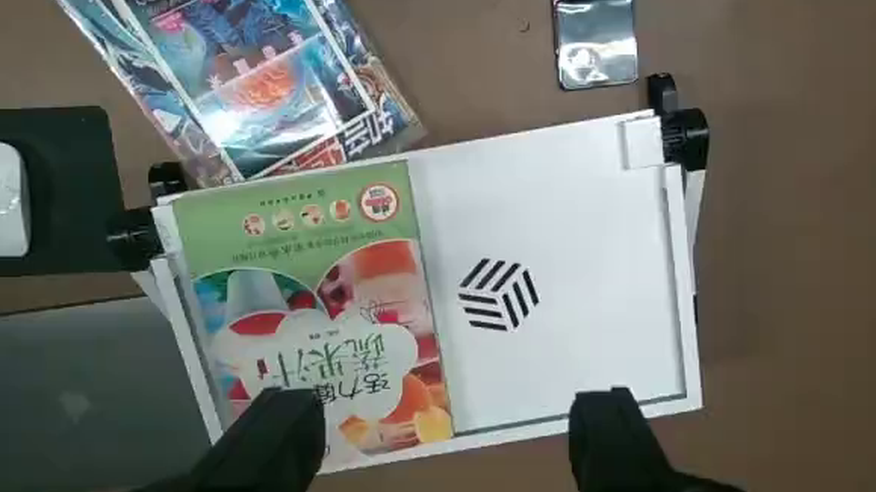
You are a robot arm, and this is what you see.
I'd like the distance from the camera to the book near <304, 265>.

approx. 446 millimeters

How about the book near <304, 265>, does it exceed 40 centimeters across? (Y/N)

N

